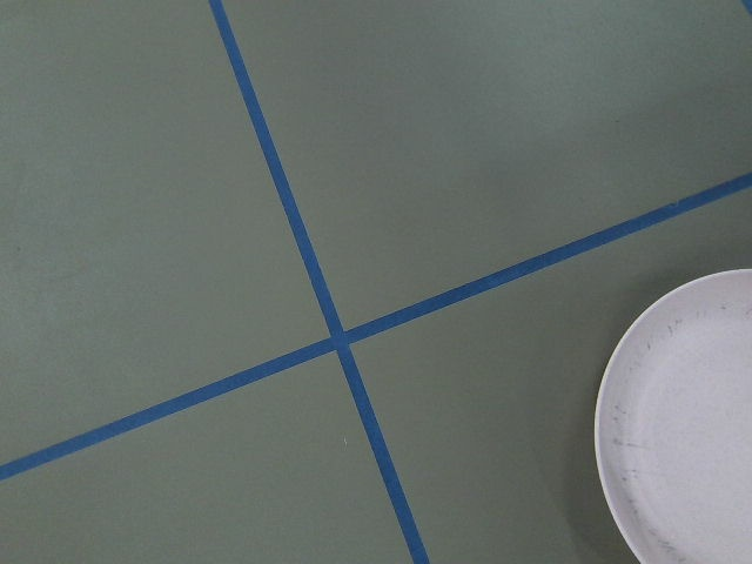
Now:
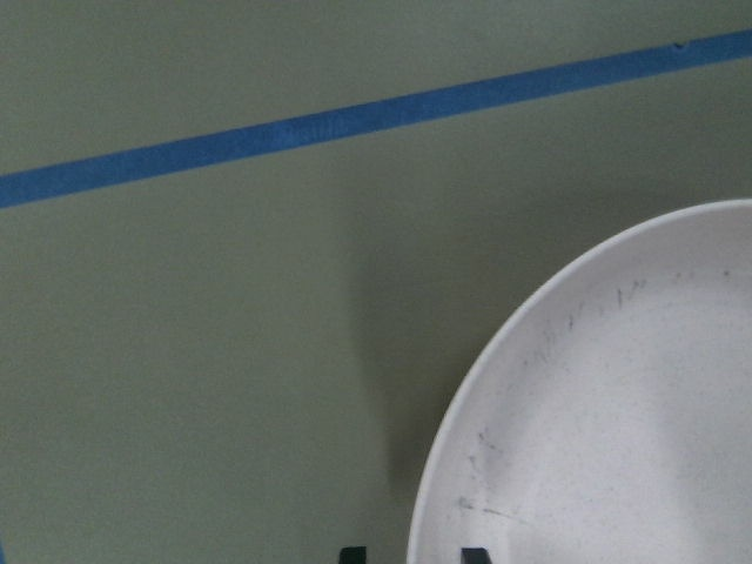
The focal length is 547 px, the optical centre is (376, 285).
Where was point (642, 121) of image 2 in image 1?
[663, 242]
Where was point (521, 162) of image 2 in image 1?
[607, 272]
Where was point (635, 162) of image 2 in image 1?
[664, 262]
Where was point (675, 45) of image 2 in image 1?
[671, 204]
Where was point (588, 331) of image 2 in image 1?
[658, 345]
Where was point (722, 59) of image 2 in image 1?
[697, 205]
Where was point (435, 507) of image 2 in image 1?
[602, 433]
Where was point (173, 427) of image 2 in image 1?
[470, 416]
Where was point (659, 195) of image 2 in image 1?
[681, 275]
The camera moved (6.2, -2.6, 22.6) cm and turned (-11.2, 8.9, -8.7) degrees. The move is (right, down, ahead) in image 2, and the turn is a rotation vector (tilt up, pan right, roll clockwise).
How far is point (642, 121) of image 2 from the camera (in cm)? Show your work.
In image 1: (663, 242)
Lens distortion: small
With the camera's turn undone = (663, 242) rotated by (11.2, -8.9, 8.7) degrees = (579, 175)
Disparity in x = 579 - 642 = -63 px
Pixels from centre = 579 - 376 = 203 px
Depth = (focal length * move right - pixels from centre * move ahead) / disparity = (547 * 6.2 - 203 * 22.6) / (-63) = (3391.4 - 4587.8) / (-63) = -1196.4 / (-63) = 19.0 cm
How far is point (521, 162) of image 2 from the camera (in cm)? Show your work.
In image 1: (607, 272)
Lens distortion: small
With the camera's turn undone = (607, 272) rotated by (11.2, -8.9, 8.7) degrees = (523, 195)
Disparity in y = 195 - 162 = 33 px
Pixels from centre = 195 - 285 = -90 px
Depth = (focal length * move down - pixels from centre * move ahead) / disparity = (547 * (-2.6) - (-90) * 22.6) / 33 = (-1422.2 - (-2034)) / 33 = 611.8 / 33 = 18.5 cm
